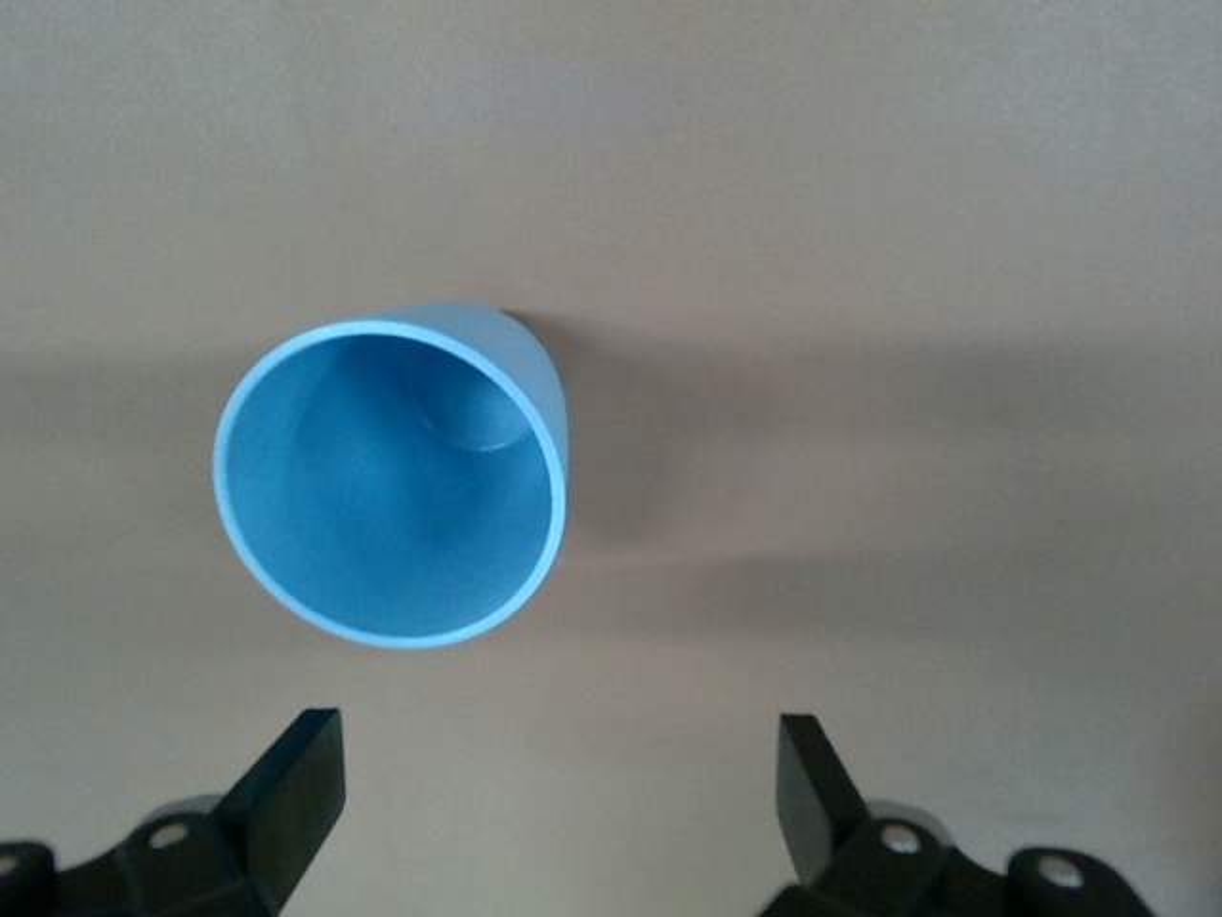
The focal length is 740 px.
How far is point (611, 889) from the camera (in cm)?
34.6
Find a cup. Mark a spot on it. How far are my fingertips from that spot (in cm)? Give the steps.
Where the fingertips would meet: at (566, 730), depth ≈ 16.4 cm
Cup: at (392, 449), depth ≈ 24.4 cm
Ahead = object depth - fingertip depth = 24.4 - 16.4 = 8.0 cm
Right of the fingertips ≈ -6.3 cm
Down from the fingertips ≈ -6.4 cm
Straight-line distance = √(ahead² + right² + down²) = √(8.0² + (-6.3)² + (-6.4)²) = 12.0 cm
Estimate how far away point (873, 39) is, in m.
0.224
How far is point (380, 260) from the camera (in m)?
0.249
